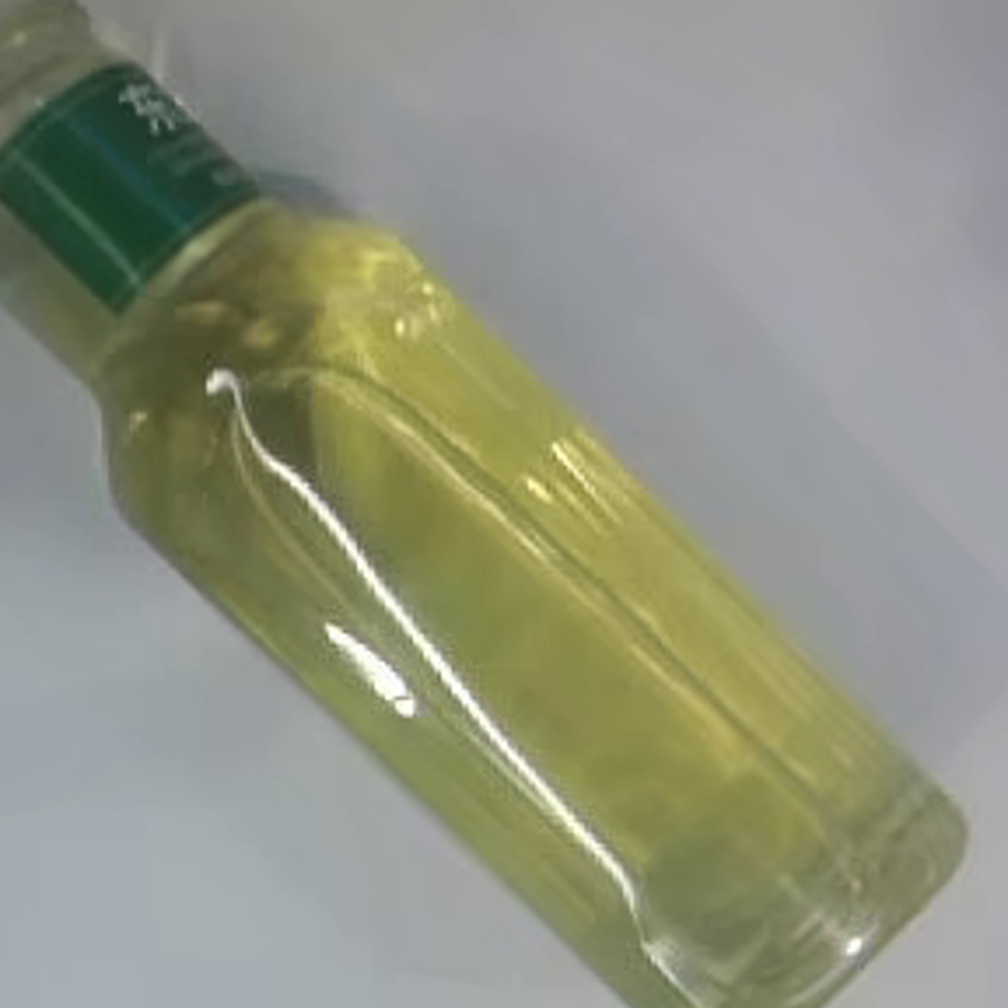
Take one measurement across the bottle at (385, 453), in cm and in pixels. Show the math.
Real span ≈ 5.8 cm
Edges: (228, 611), (498, 341)
Span in the image = √((498 - 228)² + (611 - 341)²) = 382 px
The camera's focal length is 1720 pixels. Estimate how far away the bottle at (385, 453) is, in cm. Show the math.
Depth = focal length · real span / span in the image = 1720 · 5.8 / 382 = 26.1 cm
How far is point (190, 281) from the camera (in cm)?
25.3
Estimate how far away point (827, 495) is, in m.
0.316
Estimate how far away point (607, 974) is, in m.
0.266
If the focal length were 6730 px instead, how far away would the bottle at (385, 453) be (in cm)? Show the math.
Depth = focal length · real span / span in the image = 6730 · 5.8 / 382 = 102.2 cm
